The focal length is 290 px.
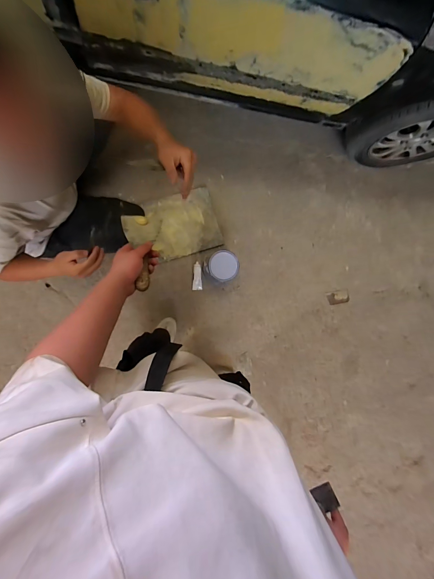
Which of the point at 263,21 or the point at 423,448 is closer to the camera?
the point at 263,21

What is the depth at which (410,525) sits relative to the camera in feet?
5.787

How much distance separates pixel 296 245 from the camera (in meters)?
1.697

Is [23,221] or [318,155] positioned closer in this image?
[23,221]

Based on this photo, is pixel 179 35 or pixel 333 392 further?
pixel 333 392

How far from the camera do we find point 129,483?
0.685 feet

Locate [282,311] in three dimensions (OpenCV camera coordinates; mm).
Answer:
(363, 125, 1662)

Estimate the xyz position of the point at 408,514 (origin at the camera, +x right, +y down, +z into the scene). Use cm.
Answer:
(108.8, 128.4, 176.4)

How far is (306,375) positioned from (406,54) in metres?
1.438

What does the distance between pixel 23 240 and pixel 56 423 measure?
80.1 centimetres

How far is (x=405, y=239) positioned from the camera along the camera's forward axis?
186.1cm

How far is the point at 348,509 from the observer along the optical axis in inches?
66.50

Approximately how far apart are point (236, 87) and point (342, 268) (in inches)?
43.92

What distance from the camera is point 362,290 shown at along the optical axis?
1.775m

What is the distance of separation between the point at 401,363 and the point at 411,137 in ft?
4.084

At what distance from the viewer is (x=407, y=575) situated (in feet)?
5.722

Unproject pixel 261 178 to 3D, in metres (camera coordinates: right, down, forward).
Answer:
(0.252, -0.648, 1.673)

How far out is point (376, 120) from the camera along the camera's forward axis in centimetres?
140.8

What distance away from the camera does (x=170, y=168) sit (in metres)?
0.658

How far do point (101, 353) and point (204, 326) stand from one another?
3.581 feet

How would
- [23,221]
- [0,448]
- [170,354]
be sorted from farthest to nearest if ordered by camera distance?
[23,221] → [170,354] → [0,448]

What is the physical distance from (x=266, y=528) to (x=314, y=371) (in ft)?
4.920

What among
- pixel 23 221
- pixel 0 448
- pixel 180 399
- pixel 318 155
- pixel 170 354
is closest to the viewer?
pixel 0 448
